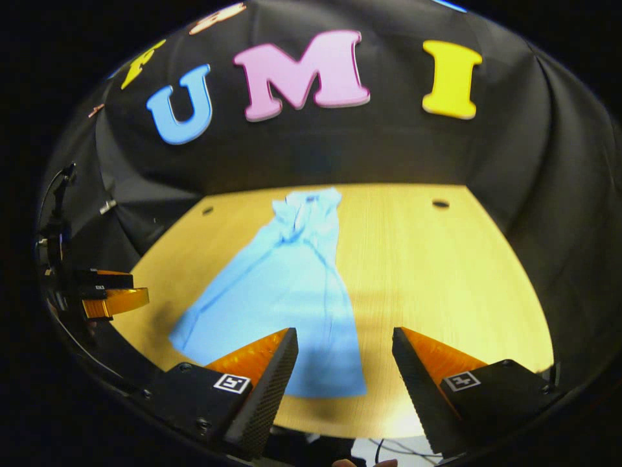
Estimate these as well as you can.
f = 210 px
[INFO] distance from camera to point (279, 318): 0.303 meters.
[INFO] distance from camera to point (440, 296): 0.282 meters.
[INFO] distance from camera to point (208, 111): 0.492 meters.
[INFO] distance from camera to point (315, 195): 0.656 meters.
